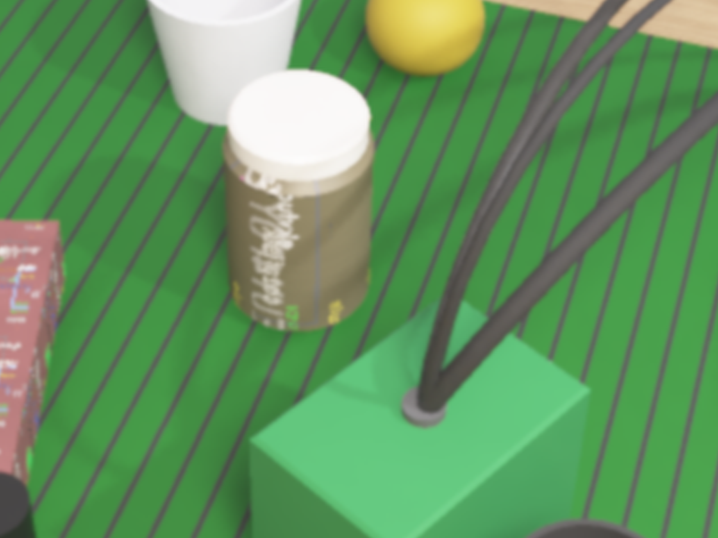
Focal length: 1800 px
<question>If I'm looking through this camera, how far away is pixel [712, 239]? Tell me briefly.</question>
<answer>Maybe 97 centimeters.</answer>
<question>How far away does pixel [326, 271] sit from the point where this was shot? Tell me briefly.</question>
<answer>88 centimeters.</answer>
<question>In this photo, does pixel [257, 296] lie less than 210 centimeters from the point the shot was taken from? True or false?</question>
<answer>true</answer>
